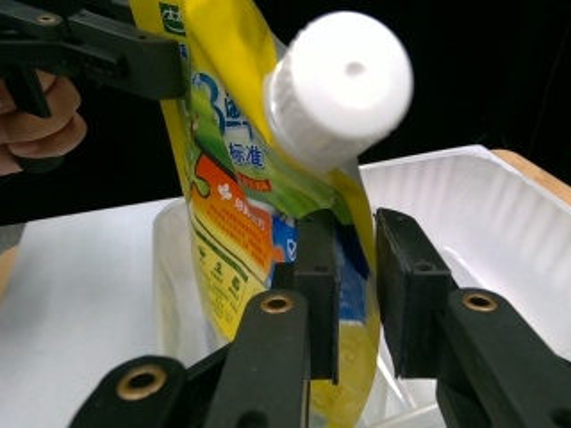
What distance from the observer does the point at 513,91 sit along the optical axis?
45.99 inches

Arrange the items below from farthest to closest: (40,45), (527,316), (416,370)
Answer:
1. (527,316)
2. (40,45)
3. (416,370)

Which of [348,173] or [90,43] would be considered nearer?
[348,173]

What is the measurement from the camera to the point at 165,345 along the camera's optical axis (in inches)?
6.43

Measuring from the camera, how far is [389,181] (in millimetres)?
271

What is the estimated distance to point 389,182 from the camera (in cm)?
27.2

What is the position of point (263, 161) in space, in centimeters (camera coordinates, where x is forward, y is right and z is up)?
(13.4, -0.7, 1.8)

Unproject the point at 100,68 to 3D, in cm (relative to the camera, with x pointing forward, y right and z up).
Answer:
(14.8, -6.7, 5.3)

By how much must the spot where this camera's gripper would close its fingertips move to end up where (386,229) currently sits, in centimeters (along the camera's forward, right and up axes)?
(-1.9, 0.6, 0.5)

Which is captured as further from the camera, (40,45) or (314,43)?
(40,45)

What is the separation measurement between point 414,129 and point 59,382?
4.377 feet

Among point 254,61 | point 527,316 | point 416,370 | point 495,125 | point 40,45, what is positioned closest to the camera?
point 416,370

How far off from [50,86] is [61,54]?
4.9 cm

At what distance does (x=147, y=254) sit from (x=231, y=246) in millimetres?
188

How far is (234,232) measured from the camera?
0.542ft

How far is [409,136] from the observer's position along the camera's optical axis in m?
1.38

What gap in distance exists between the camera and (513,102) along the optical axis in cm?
118.8

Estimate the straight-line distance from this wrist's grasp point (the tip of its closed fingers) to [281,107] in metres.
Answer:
0.04

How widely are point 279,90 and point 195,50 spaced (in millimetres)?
61

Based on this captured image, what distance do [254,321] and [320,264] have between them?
19mm

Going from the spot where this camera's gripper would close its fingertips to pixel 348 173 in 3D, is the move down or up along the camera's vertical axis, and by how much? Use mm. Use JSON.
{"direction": "up", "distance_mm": 18}

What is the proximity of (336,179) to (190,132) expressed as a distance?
8.5cm

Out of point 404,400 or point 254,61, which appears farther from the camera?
point 404,400

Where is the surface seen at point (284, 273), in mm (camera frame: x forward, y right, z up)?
(88, 0, -13)

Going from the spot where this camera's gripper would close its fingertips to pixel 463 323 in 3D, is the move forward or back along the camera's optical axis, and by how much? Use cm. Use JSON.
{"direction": "back", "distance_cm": 4.9}

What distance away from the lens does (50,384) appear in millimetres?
246

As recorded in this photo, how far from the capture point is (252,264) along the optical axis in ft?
0.54
